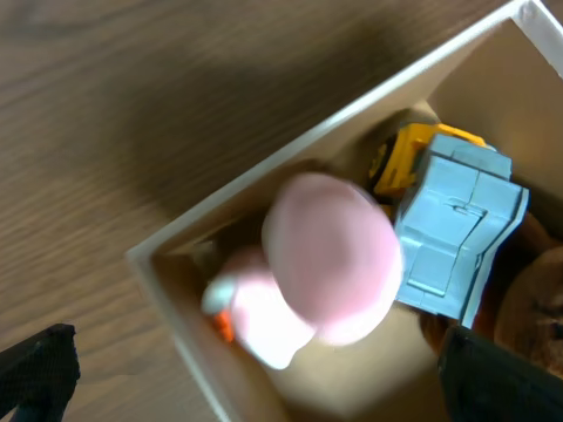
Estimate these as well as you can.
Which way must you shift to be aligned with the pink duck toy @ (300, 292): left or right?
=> Right.
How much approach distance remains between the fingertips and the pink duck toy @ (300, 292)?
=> 44 mm.
